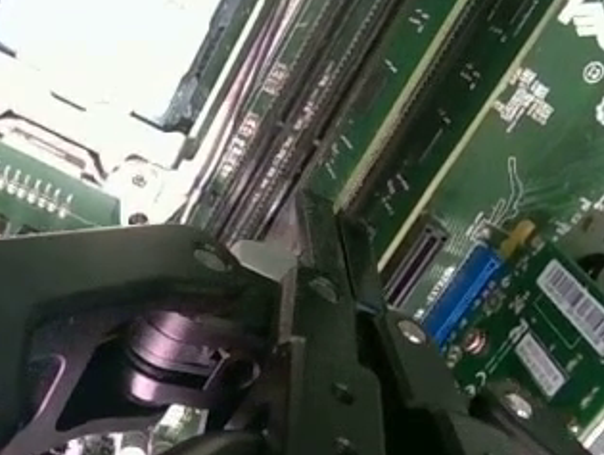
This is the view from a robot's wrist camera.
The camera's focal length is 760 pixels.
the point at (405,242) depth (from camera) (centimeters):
20
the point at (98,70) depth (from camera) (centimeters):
18
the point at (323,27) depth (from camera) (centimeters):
18
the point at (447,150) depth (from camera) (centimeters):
17
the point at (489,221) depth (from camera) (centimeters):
21
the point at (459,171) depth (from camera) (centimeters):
20
